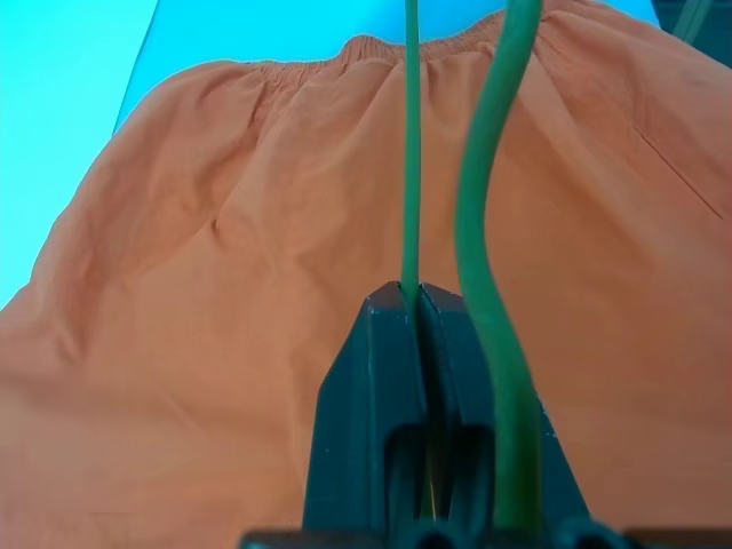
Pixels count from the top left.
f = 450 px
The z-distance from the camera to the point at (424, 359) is 3 inches.
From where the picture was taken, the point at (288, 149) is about 9 inches away.
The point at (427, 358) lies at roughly 3 inches from the camera.
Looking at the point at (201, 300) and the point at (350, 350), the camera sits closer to the point at (350, 350).
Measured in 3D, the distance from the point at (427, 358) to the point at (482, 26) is 10 inches.
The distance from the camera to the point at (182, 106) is 10 inches.
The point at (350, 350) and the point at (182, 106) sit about 10 inches from each other.
